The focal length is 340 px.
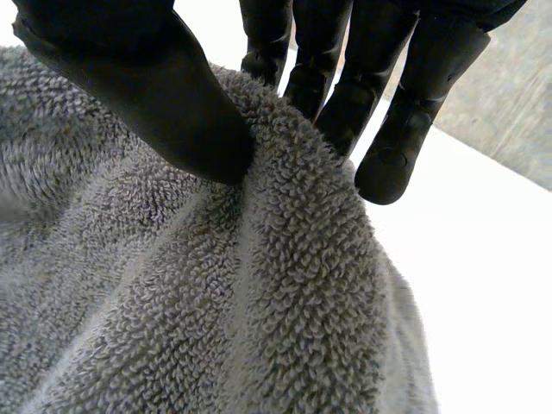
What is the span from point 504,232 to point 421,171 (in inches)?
4.95

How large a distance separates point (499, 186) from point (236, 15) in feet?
2.188

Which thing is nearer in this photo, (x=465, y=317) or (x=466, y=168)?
(x=465, y=317)

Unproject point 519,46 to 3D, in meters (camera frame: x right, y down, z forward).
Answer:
(0.339, -0.217, 0.462)

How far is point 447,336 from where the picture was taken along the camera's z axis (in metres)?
0.300

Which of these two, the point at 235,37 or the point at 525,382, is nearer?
the point at 525,382

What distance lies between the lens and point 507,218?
0.413 meters

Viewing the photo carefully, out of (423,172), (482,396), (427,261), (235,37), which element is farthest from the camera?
(235,37)

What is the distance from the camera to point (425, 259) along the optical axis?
14.06 inches

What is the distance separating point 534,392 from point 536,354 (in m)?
0.036

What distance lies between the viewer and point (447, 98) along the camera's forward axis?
21.79 inches

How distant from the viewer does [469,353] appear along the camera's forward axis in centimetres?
29.2

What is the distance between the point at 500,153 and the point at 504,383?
0.351 metres

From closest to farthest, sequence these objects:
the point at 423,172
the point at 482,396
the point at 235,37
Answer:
the point at 482,396 → the point at 423,172 → the point at 235,37

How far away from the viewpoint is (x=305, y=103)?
139mm

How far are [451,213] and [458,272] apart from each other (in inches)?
3.48

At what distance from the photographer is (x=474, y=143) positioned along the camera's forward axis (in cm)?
53.0

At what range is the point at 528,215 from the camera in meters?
0.420

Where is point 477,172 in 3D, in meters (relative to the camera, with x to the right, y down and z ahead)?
(0.292, -0.046, 0.481)

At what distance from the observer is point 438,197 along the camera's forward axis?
0.430 metres

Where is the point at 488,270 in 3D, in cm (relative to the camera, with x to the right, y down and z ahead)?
(22.7, 7.0, 35.4)

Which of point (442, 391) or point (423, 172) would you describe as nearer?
point (442, 391)

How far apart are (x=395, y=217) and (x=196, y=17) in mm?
644
